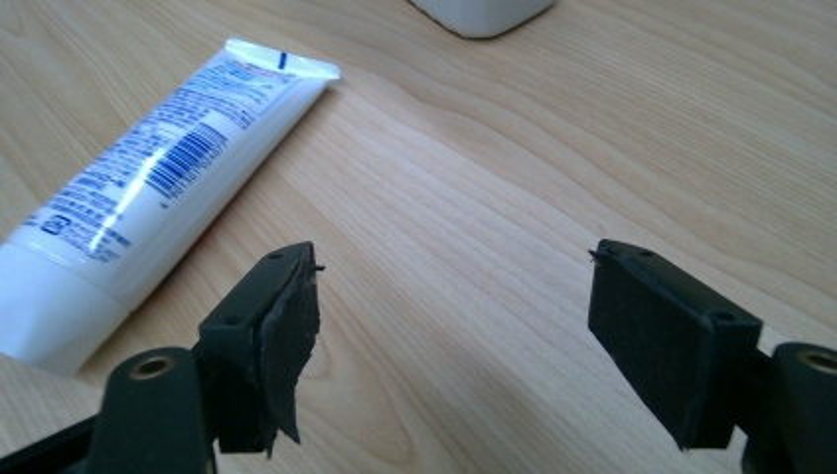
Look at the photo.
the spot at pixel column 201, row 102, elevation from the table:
2.6 centimetres
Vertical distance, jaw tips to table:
3.9 centimetres
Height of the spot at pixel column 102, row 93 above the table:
0.0 centimetres
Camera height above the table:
14.1 centimetres
